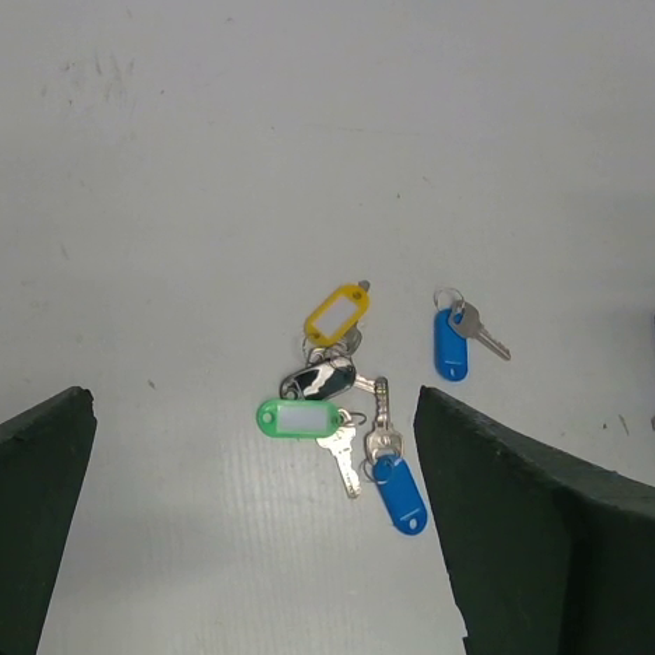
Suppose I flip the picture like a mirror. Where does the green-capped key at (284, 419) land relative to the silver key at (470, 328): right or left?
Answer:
Right
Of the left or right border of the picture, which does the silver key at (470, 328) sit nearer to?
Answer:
Right
